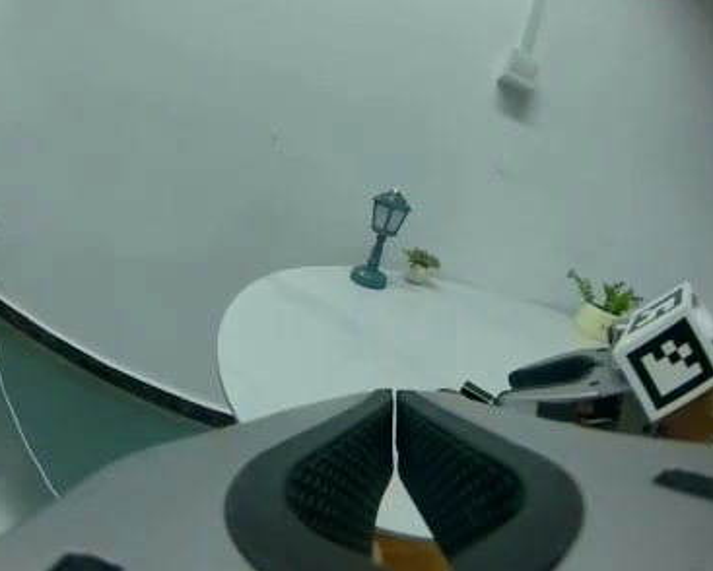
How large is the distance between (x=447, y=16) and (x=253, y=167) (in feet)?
2.072

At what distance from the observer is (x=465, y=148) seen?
649 millimetres

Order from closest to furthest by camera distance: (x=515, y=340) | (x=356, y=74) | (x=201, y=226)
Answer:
1. (x=515, y=340)
2. (x=356, y=74)
3. (x=201, y=226)

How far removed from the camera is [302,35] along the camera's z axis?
565 mm

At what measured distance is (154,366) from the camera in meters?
0.924

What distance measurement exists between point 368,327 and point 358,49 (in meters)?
0.644

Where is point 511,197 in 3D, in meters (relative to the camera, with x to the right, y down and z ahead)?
(0.412, -0.231, 0.685)

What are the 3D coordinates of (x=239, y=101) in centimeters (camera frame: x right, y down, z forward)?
(-30.3, -44.6, 62.9)

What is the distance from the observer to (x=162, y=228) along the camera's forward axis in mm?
751

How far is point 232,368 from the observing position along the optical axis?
27.8cm

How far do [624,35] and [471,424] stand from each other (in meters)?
1.171

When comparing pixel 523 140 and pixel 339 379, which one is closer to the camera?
pixel 339 379

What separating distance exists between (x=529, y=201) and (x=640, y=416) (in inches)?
26.59

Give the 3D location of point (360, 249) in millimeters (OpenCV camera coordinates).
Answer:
(9, -92, 752)

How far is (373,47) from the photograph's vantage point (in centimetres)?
57.0

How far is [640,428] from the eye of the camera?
15.7cm

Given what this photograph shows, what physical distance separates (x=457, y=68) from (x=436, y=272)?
0.539 metres

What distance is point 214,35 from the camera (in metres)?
0.564

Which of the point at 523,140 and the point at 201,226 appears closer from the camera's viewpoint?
the point at 523,140

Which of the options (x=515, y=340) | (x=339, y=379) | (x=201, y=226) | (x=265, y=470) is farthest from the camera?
(x=201, y=226)

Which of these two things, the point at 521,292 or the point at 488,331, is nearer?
the point at 488,331

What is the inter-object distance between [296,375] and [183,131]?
2.366 ft

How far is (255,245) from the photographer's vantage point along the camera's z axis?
0.758 m
